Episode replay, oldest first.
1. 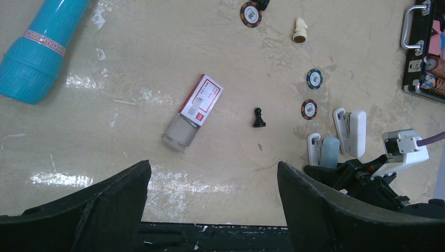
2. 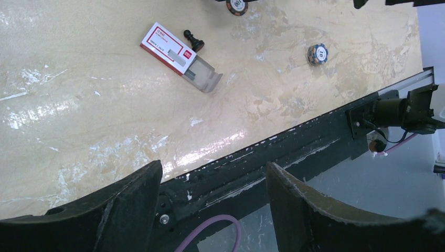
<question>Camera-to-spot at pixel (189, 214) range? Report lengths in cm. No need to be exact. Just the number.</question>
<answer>34</answer>
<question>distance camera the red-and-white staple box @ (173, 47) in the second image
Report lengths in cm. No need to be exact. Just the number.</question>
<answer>31</answer>
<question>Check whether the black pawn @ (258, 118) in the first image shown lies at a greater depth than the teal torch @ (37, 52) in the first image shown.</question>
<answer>yes</answer>
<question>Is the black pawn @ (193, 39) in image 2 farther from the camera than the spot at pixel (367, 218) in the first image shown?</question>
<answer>yes</answer>
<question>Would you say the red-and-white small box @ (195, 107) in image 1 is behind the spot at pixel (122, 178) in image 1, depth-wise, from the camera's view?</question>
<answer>yes</answer>
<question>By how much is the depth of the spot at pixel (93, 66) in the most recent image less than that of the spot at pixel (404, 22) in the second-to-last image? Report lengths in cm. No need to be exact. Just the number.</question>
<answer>27</answer>
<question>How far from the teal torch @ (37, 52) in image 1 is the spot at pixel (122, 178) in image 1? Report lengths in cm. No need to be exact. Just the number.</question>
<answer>21</answer>
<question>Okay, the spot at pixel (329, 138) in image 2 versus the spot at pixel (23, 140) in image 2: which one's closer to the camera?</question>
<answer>spot at pixel (23, 140) in image 2</answer>
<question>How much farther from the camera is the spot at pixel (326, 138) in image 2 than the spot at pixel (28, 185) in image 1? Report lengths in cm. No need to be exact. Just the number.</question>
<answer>21</answer>
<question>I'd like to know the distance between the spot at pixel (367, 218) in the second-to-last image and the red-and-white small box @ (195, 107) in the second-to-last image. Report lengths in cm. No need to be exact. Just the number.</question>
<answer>28</answer>
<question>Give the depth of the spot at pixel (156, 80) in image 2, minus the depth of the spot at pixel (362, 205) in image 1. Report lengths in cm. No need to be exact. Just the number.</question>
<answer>24</answer>
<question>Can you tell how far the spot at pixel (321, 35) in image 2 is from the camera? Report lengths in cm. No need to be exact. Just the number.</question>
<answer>45</answer>
